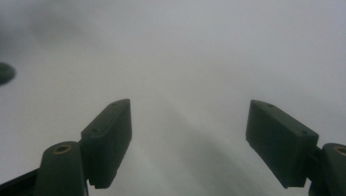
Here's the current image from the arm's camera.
Given point (285, 163) and the white sheet at (183, 53), return the one farther from the camera. Answer: white sheet at (183, 53)
depth of point (15, 145) relative to point (141, 187), how much more
Give it in mm. Answer: 28
Along the viewing direction, how far away is point (84, 47) in mm? Answer: 212
How far off is point (205, 78) from whoever took this picture in mm? Answer: 169
In this picture, how far from the camera is point (255, 137) in mm? Answer: 90
Does point (231, 47) fall at a range of less than 100 mm from the camera? Reply YES or NO. Answer: NO
